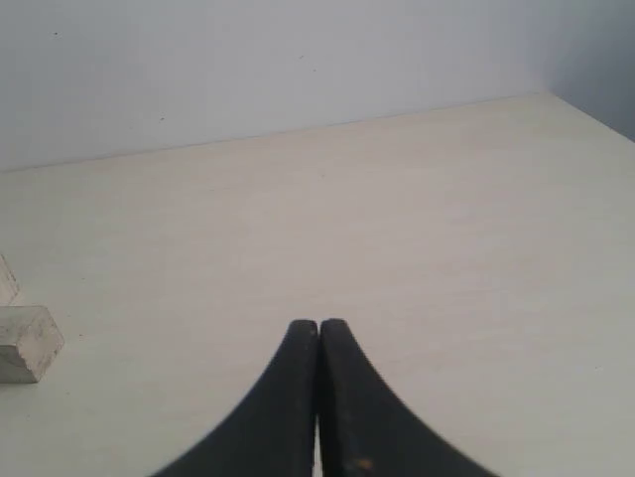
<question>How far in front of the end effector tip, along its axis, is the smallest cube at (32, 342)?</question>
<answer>188 millimeters</answer>
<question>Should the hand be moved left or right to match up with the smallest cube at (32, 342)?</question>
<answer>left</answer>
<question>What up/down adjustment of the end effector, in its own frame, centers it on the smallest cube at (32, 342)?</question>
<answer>124 millimeters down</answer>
